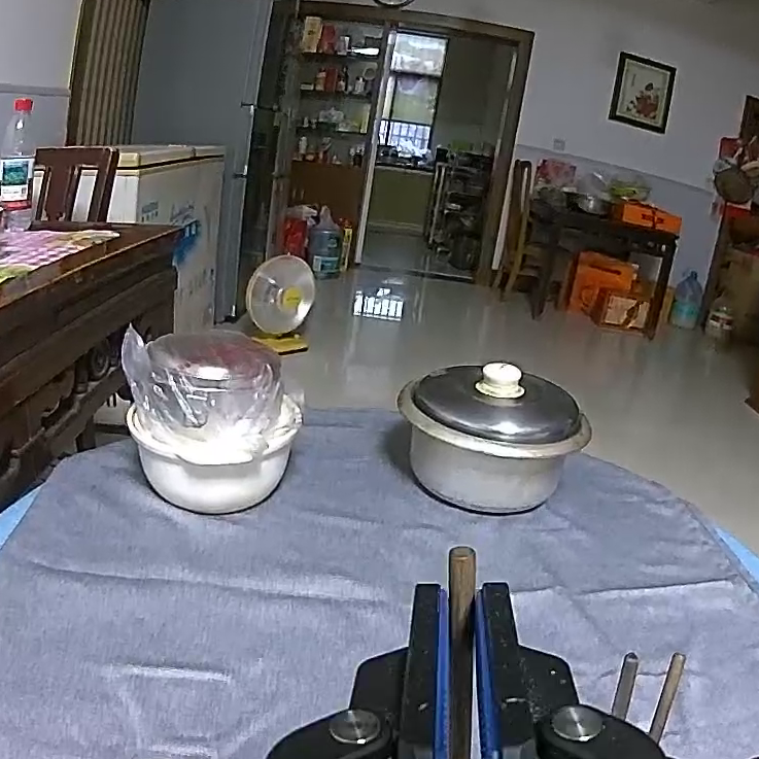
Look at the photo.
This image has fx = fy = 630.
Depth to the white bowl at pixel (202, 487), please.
Maybe 56.8 cm.
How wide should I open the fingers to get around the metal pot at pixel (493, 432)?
Approximately 20.0 cm.
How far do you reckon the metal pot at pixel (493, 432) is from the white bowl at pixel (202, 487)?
Just about 29.5 cm.
